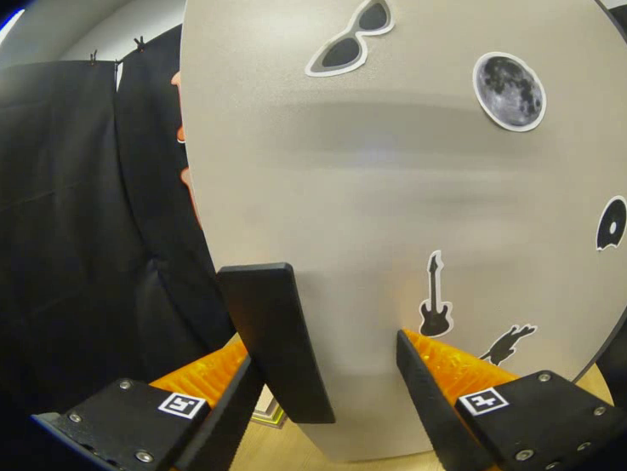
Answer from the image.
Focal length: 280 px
The surface at [173, 389] lies at roughly 3.3 inches from the camera.
Of the surface at [159, 390] and the surface at [167, 83], the one farther from the camera is the surface at [167, 83].
The surface at [156, 80] and the surface at [116, 254] sit about 26.9 inches from each other.
The surface at [156, 80] sits 27.0 inches from the camera.
Relative to the camera, the surface at [149, 118] sits at a depth of 28.6 inches.
From the viewpoint of this photo, the surface at [168, 167] is 29.7 inches away.
The vector from the surface at [159, 390] to the surface at [173, 389] has a length of 0.4 inches.
